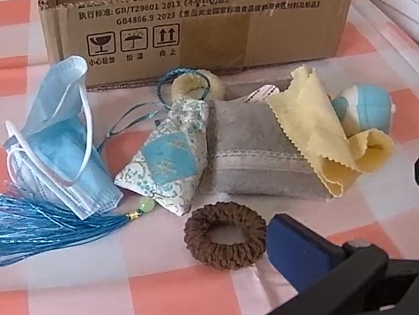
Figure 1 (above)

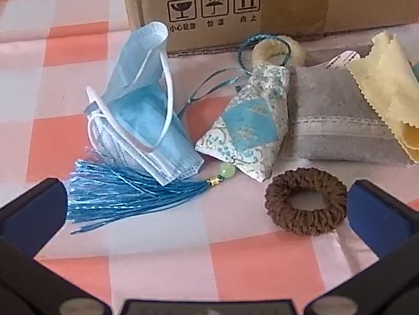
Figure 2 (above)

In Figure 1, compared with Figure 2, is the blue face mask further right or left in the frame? left
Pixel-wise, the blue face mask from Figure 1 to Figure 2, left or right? right
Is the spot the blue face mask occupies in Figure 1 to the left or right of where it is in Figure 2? left
